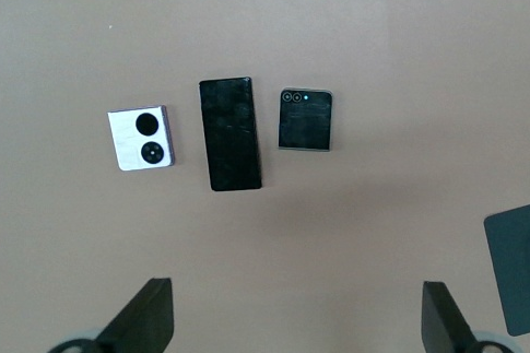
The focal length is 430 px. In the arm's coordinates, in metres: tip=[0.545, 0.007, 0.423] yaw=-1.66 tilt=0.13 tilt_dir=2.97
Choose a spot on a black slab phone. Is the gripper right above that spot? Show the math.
Black slab phone: at (306, 108)
Going straight down, the gripper lands at: (321, 109)
Error right in the image ≈ -0.020 m
Error up in the image ≈ 0.002 m
Image right, in the arm's axes = (cos(yaw), sin(yaw)) = (cos(-1.66), sin(-1.66)) = (-0.089, -0.996)
Image up, in the arm's axes = (-sin(yaw), cos(yaw)) = (0.996, -0.089)
Move = error right * image right + error up * image up = -0.020 * (-0.089, -0.996) + 0.002 * (0.996, -0.089) = (0.004, 0.020) m
New position = tip + move = (0.545, 0.007) + (0.004, 0.020) = (0.549, 0.027) m
Distance to move = sqrt(0.004^2 + 0.020^2) = 0.02040 m
Lined up (within 0.02 m)? 0.02040 >= 0.02, so no
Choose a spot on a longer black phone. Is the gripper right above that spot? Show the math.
Longer black phone: at (226, 97)
Going straight down, the gripper lands at: (321, 109)
Error right in the image ≈ -0.127 m
Error up in the image ≈ 0.020 m
Image right, in the arm's axes = (cos(yaw), sin(yaw)) = (cos(-1.66), sin(-1.66)) = (-0.089, -0.996)
Image up, in the arm's axes = (-sin(yaw), cos(yaw)) = (0.996, -0.089)
Move = error right * image right + error up * image up = -0.127 * (-0.089, -0.996) + 0.020 * (0.996, -0.089) = (0.031, 0.125) m
New position = tip + move = (0.545, 0.007) + (0.031, 0.125) = (0.576, 0.132) m
Distance to move = sqrt(0.031^2 + 0.125^2) = 0.129 m
Lined up (within 0.02 m)? 0.129 >= 0.02, so no
